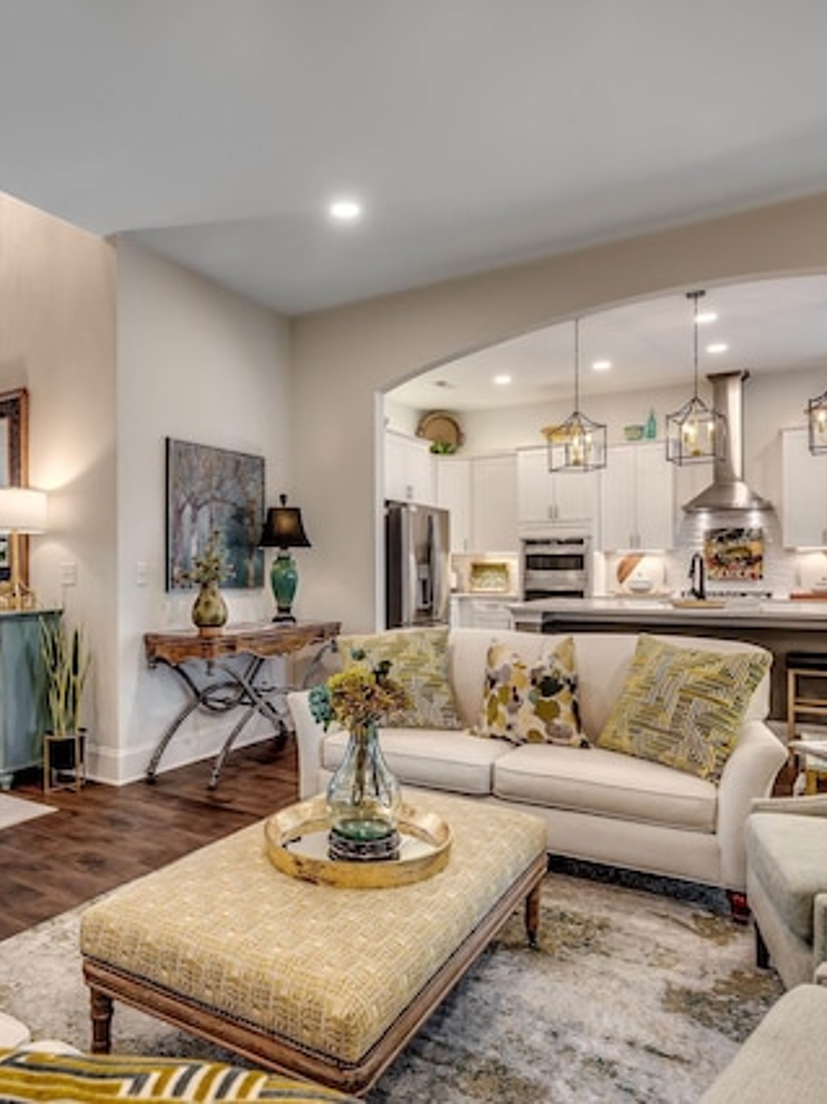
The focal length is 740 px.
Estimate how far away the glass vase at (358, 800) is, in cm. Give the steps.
Edge pixels: (362, 724), (364, 861)
True size ≈ 39.0 cm
Size in the image = √((364 - 362)² + (861 - 724)²) = 137 px
Depth = focal length × true size / size in the image = 740 × 39.0 / 137 = 210.7 cm
